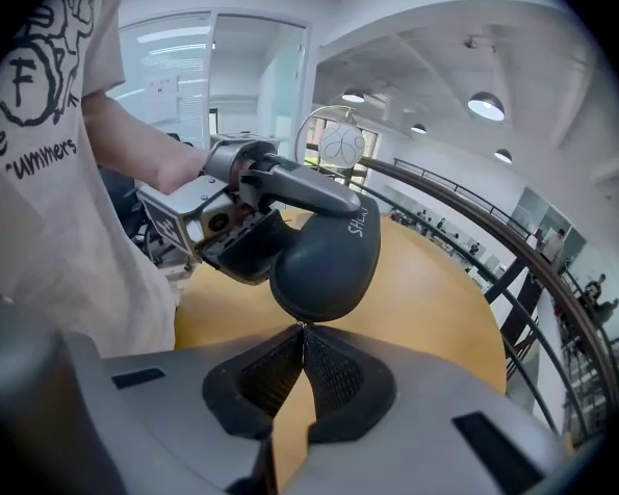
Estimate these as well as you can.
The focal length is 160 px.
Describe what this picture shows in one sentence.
A fisheye view from a gripper shows a person in a printed light T-shirt working a second gripper device that holds a dark, rounded object over a round wooden-looking table, with a railing and a bright open office behind.
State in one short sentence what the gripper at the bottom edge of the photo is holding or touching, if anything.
Its black jaw tips are at the bottom end of a dark, rounded object and seem to be touching it.
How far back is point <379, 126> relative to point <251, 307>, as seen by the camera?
366.9 cm
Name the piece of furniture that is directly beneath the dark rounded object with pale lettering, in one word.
Table
